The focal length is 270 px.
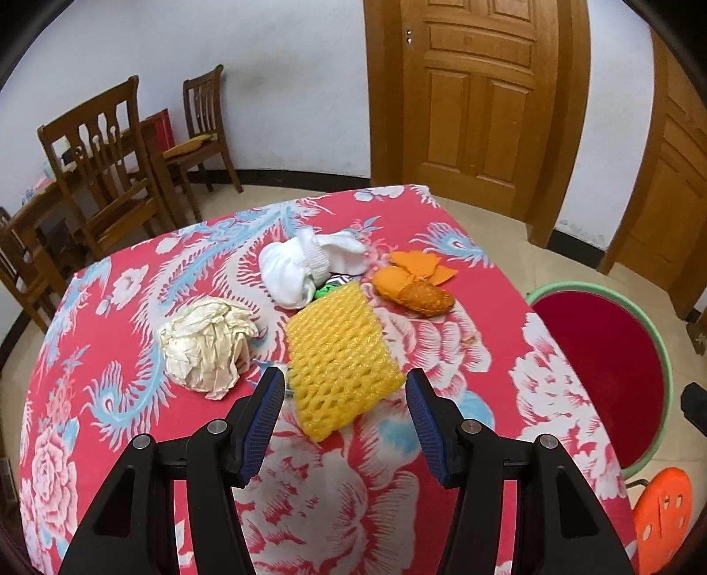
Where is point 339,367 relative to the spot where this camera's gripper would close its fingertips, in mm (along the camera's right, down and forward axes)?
(-4, -3, 2)

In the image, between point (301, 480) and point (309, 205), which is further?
point (309, 205)

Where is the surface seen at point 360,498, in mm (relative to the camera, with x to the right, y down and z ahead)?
(7, 103, 118)

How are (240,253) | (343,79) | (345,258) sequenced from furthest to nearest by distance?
(343,79)
(240,253)
(345,258)

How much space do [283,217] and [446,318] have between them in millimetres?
217

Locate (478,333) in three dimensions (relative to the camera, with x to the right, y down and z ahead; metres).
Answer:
(0.097, 0.022, 0.184)

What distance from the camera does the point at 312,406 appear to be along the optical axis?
12.5cm

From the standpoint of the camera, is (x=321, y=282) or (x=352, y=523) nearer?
(x=352, y=523)

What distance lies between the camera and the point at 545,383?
0.150 meters

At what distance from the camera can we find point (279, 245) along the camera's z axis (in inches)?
8.07

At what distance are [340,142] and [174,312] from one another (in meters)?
1.360

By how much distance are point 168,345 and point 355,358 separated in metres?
0.112

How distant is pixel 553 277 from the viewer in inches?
38.36

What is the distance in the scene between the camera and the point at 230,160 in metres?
1.494

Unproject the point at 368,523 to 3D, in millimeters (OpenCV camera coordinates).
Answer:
(11, 114, 107)

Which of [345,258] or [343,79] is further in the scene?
[343,79]

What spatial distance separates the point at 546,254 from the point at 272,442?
1.426 m

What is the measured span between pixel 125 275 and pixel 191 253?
0.346 feet

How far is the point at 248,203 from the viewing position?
154.1cm

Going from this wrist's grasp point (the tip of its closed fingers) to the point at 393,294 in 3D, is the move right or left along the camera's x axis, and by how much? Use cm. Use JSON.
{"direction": "right", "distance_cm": 3.3}

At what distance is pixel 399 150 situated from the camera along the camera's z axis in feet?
4.286

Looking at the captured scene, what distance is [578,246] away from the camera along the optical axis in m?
0.983

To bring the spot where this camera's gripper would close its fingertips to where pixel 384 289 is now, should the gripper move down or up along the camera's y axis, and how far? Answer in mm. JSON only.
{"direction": "up", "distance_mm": 45}

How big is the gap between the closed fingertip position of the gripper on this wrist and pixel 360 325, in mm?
28

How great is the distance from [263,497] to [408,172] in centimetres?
160.4

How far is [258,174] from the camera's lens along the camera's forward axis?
5.362ft

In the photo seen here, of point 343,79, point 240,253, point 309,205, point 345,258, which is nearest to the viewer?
point 345,258
